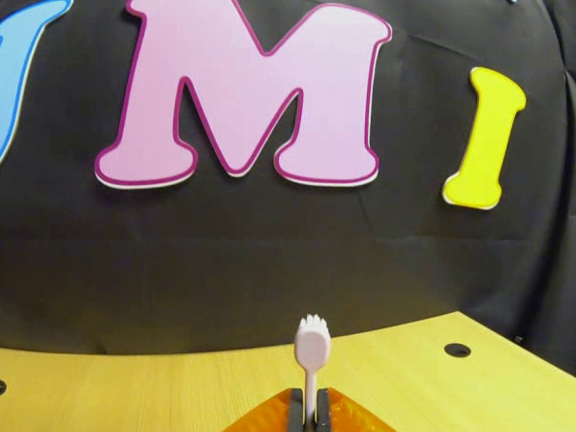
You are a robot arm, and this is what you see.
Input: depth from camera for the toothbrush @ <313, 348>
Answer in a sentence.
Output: From the viewpoint of this photo, the toothbrush @ <313, 348> is 0.115 m away.
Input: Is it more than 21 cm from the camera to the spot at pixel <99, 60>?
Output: Yep.
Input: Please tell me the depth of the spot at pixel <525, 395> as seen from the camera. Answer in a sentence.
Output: From where the picture was taken, the spot at pixel <525, 395> is about 0.299 m away.
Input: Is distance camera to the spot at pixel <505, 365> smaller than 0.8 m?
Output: Yep.
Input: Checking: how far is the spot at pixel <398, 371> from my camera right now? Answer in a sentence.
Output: From the viewpoint of this photo, the spot at pixel <398, 371> is 0.417 m away.
